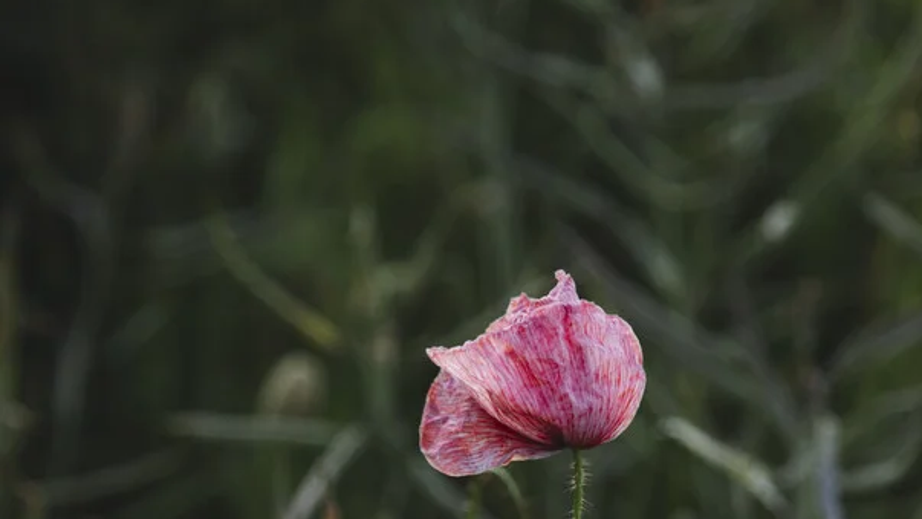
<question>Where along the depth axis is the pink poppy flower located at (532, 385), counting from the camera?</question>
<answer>About 0.420m.</answer>
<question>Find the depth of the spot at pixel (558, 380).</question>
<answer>About 0.419m.</answer>
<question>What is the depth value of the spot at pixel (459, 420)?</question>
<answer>About 0.432m.</answer>
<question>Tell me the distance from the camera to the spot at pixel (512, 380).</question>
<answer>About 0.421m.</answer>
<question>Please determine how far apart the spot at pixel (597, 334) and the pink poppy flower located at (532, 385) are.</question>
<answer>About 0.014m.</answer>
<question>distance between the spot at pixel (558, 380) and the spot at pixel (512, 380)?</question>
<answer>About 0.008m.</answer>
